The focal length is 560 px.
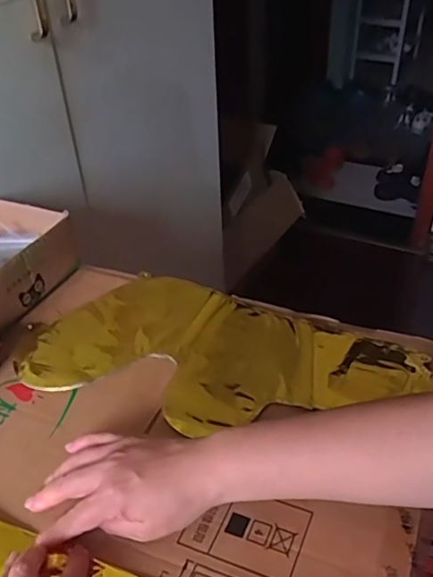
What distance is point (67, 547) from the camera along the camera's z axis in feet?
1.343

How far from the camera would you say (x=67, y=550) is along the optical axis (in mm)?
410

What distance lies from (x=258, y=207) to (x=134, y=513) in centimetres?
186.0

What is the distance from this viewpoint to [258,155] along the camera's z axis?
6.643 feet

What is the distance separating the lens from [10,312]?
0.630 m

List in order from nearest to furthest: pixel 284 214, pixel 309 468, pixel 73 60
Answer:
pixel 309 468 → pixel 73 60 → pixel 284 214

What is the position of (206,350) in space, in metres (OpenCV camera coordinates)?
(-0.011, 0.067, 0.590)

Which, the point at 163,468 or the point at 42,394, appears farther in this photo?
the point at 42,394

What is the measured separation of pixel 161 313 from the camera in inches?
25.88

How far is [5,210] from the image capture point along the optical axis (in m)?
0.727

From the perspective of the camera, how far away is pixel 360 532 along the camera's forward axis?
16.38 inches

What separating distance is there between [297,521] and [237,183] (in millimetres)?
1688

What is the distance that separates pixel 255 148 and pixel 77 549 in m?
1.756

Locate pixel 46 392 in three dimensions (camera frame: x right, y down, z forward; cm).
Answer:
(-17.1, 10.6, 55.4)

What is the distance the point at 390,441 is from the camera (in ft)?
1.195

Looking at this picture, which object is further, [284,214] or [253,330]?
[284,214]

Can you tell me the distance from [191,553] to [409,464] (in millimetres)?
178

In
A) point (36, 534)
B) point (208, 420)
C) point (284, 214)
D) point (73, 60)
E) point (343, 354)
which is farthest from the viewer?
point (284, 214)

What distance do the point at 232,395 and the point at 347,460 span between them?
18.2 cm

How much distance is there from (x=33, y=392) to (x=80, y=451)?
0.442ft

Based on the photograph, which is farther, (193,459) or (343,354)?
(343,354)

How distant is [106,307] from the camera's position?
2.175ft

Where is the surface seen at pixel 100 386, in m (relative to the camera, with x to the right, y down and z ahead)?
(-0.116, 0.099, 0.553)
